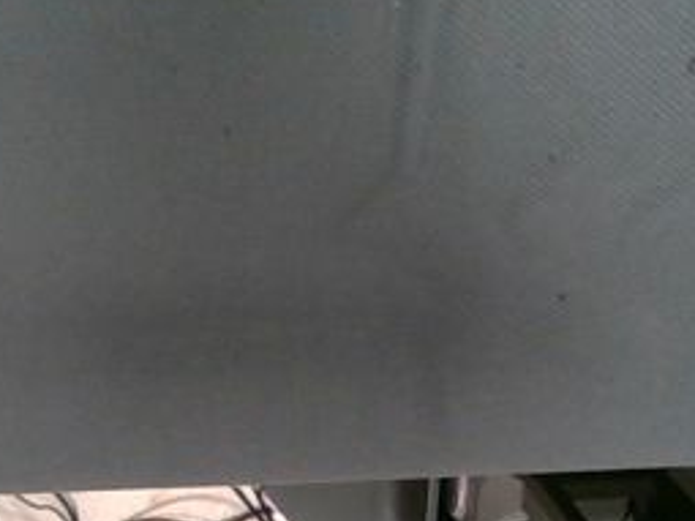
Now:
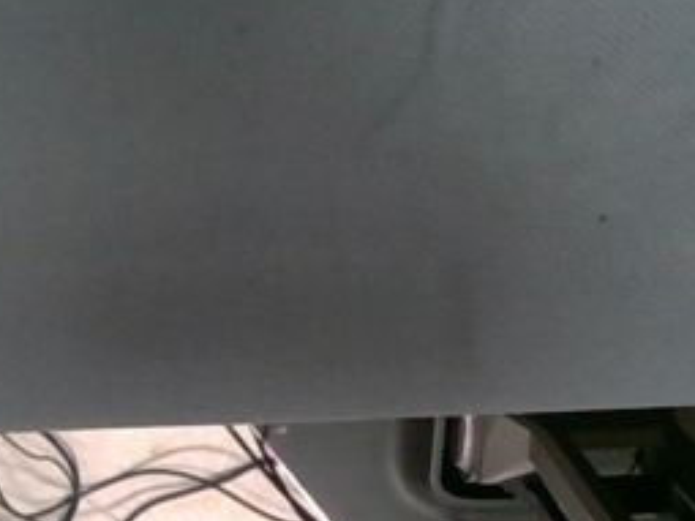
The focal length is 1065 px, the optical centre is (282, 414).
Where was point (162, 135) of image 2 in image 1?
[154, 224]
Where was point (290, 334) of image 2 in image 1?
[274, 403]
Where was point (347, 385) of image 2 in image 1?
[328, 450]
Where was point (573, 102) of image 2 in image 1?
[531, 193]
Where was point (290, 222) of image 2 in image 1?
[272, 302]
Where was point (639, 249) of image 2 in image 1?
[596, 325]
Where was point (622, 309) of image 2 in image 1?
[583, 379]
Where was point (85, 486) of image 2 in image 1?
out of view
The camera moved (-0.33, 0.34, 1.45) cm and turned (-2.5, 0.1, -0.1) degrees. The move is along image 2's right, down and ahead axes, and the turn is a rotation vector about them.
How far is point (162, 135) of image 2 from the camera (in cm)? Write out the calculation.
In image 1: (154, 224)
Lens distortion: small
With the camera's turn undone = (154, 224) rotated by (2.5, -0.1, 0.1) degrees = (151, 175)
Parallax in y = 175 - 135 = 40 px
Pixels from centre = 175 - 414 = -239 px
Depth = (focal length * move down - pixels from centre * move ahead) / parallax = (1065 * 0.34 - (-239) * 1.45) / 40 = (362.1 - (-346.55)) / 40 = 708.65 / 40 = 17.7 cm
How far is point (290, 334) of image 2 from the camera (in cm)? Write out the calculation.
In image 1: (274, 403)
Lens distortion: small
With the camera's turn undone = (274, 403) rotated by (2.5, -0.1, 0.1) degrees = (272, 356)
Parallax in y = 356 - 334 = 22 px
Pixels from centre = 356 - 414 = -58 px
Depth = (focal length * move down - pixels from centre * move ahead) / parallax = (1065 * 0.34 - (-58) * 1.45) / 22 = (362.1 - (-84.1)) / 22 = 446.2 / 22 = 20.3 cm
